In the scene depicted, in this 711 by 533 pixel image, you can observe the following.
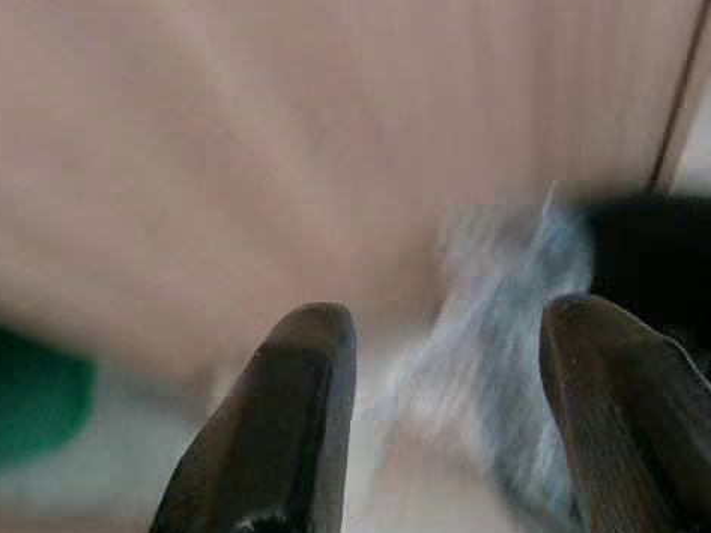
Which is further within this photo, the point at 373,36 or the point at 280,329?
the point at 373,36

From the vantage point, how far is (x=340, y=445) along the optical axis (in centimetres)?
7.6

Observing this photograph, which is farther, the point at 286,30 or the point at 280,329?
the point at 286,30

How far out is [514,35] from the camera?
0.362 m

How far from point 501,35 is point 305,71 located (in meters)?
0.117

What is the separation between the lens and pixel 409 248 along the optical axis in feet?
1.859

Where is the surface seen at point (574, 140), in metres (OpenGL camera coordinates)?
(0.169, 0.098, -0.464)

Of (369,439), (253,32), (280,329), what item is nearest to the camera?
(280,329)

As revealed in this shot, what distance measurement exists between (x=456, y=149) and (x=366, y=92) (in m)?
0.099

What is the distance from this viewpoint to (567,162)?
489 mm

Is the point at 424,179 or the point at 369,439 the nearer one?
the point at 424,179

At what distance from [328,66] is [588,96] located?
193 mm

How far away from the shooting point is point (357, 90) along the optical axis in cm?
37.7

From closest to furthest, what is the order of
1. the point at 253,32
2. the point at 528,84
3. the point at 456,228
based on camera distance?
the point at 253,32
the point at 528,84
the point at 456,228

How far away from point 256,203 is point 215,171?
0.160 feet

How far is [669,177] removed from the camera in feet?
1.734

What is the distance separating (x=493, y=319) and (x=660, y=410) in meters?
0.395

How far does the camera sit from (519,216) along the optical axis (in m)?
0.478

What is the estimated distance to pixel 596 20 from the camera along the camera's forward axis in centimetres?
36.3

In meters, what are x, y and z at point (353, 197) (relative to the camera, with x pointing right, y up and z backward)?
(-0.001, 0.054, -0.477)

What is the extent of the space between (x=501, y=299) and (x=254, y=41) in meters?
0.250

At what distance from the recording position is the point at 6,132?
356 mm

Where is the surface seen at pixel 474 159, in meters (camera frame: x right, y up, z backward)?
(0.090, 0.081, -0.464)
